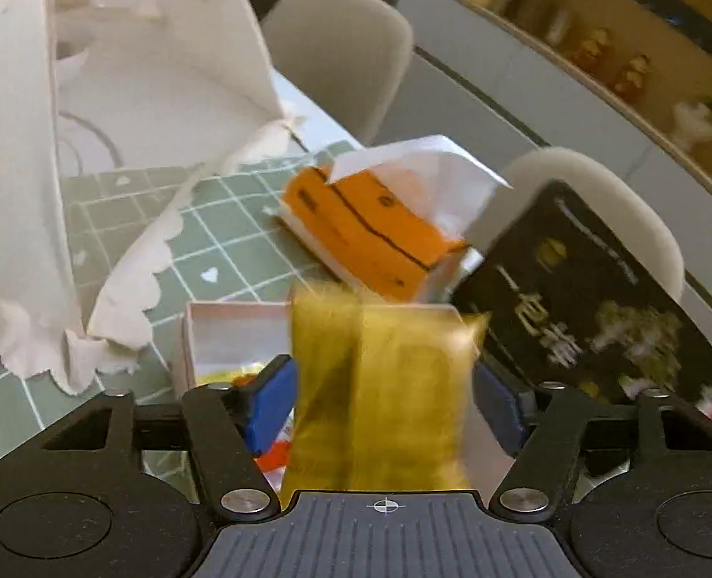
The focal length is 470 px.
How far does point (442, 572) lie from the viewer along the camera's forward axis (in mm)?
50

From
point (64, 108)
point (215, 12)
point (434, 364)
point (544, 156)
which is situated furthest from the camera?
point (544, 156)

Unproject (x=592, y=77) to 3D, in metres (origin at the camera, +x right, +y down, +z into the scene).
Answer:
(0.655, -0.581, 1.098)

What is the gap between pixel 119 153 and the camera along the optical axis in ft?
1.34

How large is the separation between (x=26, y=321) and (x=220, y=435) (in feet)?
0.81

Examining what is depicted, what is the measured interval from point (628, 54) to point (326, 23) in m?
0.83

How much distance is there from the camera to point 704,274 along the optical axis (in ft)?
2.90

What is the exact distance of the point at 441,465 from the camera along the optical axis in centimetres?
13.3

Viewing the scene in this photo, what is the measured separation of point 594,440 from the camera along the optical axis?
0.276 ft

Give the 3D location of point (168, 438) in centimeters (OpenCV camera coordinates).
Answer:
(-3.9, 3.1, 8.9)

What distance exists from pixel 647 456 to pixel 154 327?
30.7 cm

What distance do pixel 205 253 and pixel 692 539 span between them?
1.224ft

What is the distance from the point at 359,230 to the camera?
15.09 inches

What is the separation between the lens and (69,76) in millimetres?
411

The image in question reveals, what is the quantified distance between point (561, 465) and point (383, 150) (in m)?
0.32

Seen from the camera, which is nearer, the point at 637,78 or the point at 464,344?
the point at 464,344

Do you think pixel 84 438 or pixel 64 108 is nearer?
pixel 84 438

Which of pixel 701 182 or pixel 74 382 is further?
pixel 701 182

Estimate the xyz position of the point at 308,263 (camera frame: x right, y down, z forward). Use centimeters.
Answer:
(-4.2, -2.2, 41.4)

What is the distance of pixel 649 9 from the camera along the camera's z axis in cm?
95.2

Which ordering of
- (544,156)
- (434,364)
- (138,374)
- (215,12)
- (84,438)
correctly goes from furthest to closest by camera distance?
(544,156) → (215,12) → (138,374) → (434,364) → (84,438)

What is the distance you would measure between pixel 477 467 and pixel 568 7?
1323mm

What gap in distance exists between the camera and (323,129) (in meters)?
0.60
